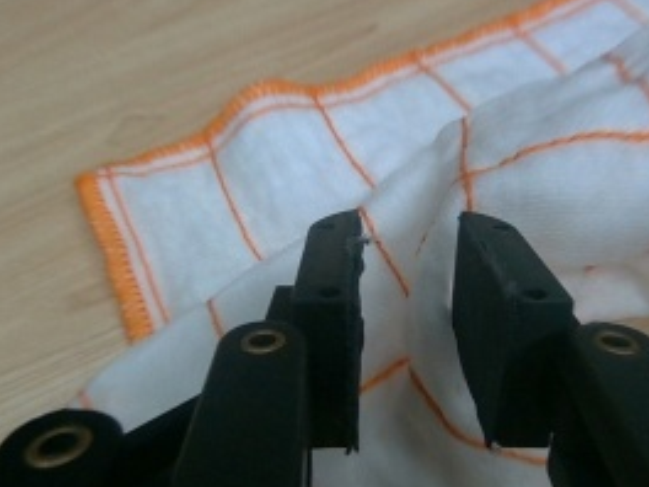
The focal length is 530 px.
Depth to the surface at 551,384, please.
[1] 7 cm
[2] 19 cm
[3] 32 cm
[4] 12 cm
[1] 7 cm
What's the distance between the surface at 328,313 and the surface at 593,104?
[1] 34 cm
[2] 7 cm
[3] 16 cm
[2] 7 cm
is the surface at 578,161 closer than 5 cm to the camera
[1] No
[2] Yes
[1] No
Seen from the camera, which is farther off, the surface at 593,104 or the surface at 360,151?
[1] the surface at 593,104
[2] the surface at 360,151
[2] the surface at 360,151
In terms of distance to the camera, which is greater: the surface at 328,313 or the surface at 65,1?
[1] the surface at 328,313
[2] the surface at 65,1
[2] the surface at 65,1
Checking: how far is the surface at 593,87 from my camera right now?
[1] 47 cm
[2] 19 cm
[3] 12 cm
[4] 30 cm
[3] 12 cm
